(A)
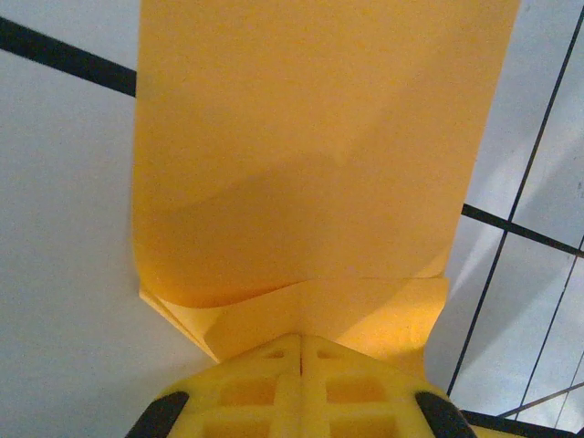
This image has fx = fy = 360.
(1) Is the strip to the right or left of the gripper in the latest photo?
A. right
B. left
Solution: B. left
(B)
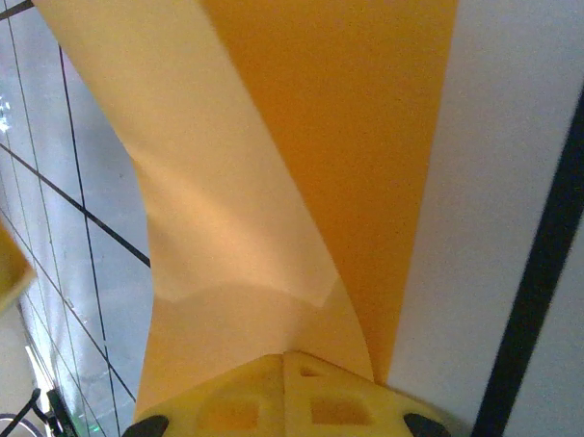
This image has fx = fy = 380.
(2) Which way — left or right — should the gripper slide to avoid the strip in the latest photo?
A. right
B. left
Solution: B. left
